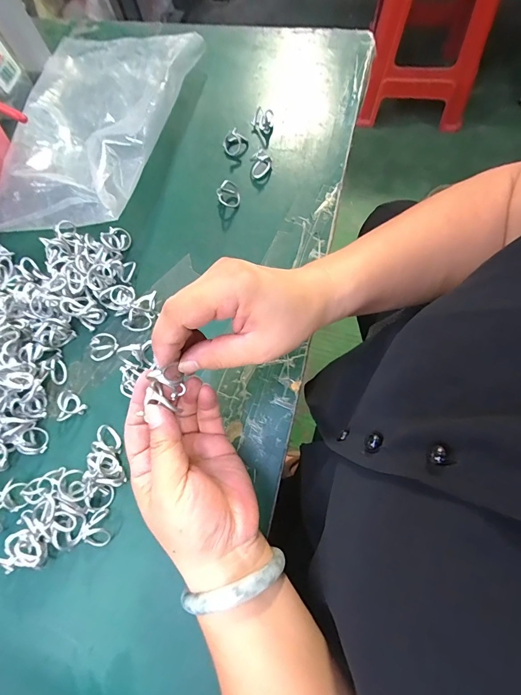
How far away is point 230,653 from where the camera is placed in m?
0.199

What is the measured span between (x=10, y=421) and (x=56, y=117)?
0.376 m

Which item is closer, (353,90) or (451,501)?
(451,501)

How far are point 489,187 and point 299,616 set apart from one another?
13.43 inches

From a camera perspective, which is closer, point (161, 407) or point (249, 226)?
point (161, 407)

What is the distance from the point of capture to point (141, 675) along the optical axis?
10.33 inches

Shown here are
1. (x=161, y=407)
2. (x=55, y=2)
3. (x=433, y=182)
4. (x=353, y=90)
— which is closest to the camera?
(x=161, y=407)

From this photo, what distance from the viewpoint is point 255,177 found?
0.392m

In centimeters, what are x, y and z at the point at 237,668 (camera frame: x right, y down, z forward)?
(-1.3, 18.1, 19.8)

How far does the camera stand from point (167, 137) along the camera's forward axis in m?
0.425

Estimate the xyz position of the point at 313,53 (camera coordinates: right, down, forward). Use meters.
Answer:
(0.067, -0.371, 0.443)

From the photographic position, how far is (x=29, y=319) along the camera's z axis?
34.7 centimetres

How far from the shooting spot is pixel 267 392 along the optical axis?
32.1cm

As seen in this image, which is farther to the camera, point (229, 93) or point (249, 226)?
point (229, 93)

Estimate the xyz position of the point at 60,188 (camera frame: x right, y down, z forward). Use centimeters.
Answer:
(-20.4, -16.2, 35.8)

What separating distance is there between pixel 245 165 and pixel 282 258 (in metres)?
0.128

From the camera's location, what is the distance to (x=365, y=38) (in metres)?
0.437

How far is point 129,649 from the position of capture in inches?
10.65

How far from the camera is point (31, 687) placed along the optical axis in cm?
27.1

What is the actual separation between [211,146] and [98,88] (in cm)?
15.3

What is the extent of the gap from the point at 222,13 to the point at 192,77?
1649mm

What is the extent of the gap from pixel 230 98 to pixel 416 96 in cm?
113.4

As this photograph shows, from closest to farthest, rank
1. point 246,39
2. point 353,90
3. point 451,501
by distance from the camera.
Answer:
1. point 451,501
2. point 353,90
3. point 246,39
